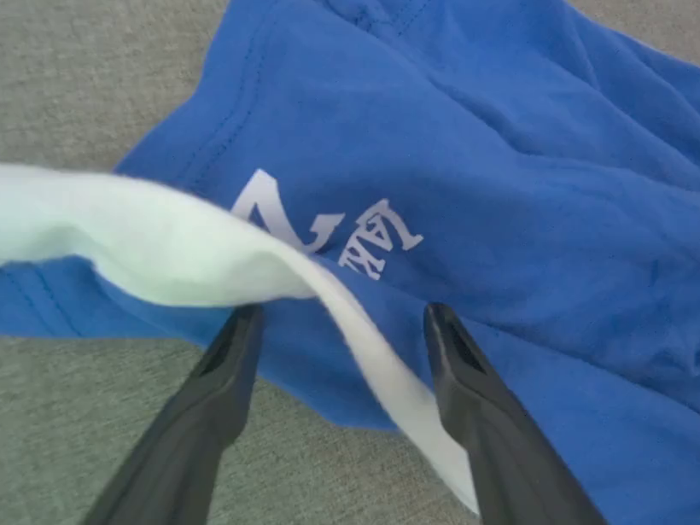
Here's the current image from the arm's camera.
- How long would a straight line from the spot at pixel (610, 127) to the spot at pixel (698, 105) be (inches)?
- 2.5 inches.
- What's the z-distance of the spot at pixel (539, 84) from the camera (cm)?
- 14.7 centimetres.
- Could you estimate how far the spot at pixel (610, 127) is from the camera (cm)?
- 14.7 centimetres.
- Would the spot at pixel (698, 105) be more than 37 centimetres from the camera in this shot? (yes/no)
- No.
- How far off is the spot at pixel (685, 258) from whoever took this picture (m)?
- 0.135 metres.
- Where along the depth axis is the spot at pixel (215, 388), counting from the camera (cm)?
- 7.6 centimetres.
